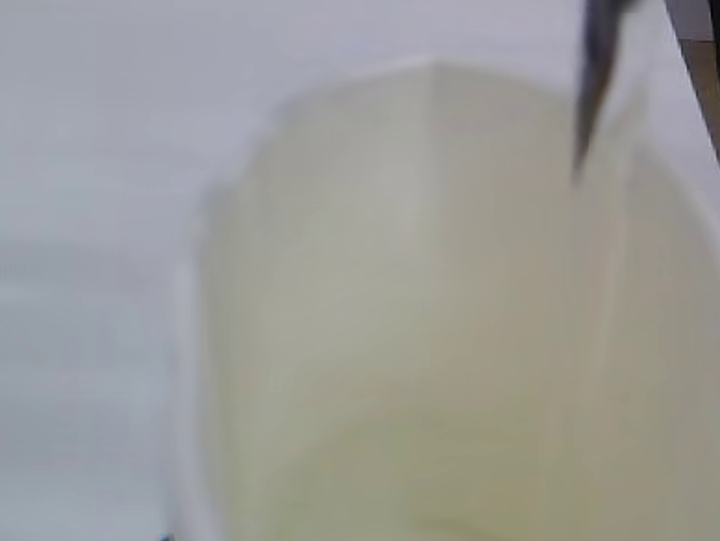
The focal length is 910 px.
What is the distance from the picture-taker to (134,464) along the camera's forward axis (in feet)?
0.723

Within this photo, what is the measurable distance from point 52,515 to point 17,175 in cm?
13.7

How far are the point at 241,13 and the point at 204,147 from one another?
0.102 meters

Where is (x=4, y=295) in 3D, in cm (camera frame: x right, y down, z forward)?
(-9.9, 0.7, 26.3)

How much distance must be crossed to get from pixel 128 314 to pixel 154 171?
0.226 feet

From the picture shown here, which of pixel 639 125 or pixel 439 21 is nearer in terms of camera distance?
pixel 639 125

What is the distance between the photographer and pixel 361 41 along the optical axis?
38.5 centimetres

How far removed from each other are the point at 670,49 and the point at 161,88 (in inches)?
8.34

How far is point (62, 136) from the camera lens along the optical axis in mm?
325

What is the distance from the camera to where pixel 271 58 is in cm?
37.1

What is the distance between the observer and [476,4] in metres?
0.414

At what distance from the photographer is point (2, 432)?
22.7 cm

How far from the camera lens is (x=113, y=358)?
24.6 centimetres

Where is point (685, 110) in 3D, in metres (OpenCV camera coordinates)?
(0.126, -0.062, 0.351)

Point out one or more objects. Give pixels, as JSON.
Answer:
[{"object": "cup", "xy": [504, 506]}]

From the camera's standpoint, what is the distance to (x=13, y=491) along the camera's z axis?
214 mm

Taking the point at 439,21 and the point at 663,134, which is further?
the point at 439,21

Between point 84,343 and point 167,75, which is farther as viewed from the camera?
point 167,75
